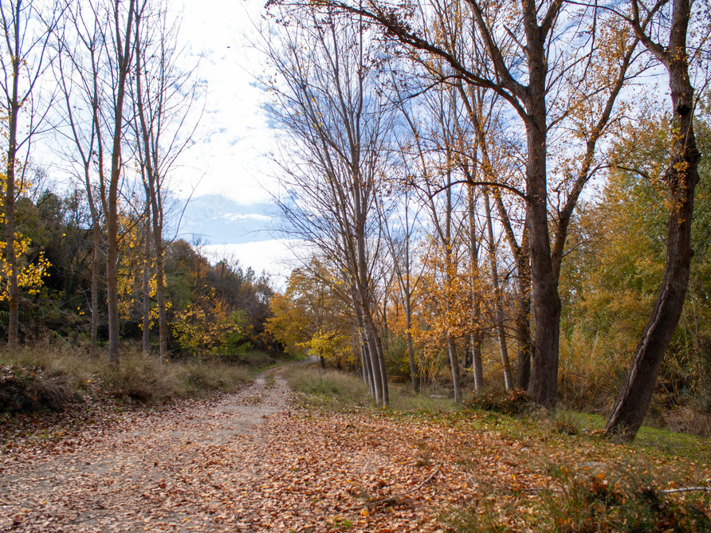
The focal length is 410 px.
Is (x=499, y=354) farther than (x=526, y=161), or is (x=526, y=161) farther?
(x=499, y=354)

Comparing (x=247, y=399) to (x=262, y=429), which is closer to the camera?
(x=262, y=429)

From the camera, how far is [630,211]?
1489cm

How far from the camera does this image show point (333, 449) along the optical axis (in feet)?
20.7

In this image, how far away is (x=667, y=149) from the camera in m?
7.50

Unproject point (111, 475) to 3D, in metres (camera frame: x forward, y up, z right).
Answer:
(5.12, -2.59, -3.02)

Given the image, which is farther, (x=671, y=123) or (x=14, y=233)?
(x=14, y=233)

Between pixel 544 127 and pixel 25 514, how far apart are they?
927 centimetres

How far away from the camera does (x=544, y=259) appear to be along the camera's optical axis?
788 cm

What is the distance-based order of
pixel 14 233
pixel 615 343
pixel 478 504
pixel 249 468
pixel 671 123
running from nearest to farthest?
pixel 478 504, pixel 249 468, pixel 671 123, pixel 14 233, pixel 615 343

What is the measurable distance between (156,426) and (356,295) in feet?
22.3

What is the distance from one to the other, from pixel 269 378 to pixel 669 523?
24392 millimetres

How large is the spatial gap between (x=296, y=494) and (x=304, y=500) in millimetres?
234

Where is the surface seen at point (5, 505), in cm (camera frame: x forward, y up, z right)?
(403, -232, -340)

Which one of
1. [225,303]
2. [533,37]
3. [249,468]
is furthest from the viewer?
[225,303]

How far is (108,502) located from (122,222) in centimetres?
1570

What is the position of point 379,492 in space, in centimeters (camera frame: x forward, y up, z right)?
(419, -233, 25)

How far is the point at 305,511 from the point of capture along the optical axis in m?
3.97

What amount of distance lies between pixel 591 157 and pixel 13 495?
403 inches

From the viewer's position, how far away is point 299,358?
47.2 metres

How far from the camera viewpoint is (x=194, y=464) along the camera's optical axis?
18.5 feet

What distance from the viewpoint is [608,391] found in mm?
13041

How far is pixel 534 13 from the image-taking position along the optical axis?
793cm
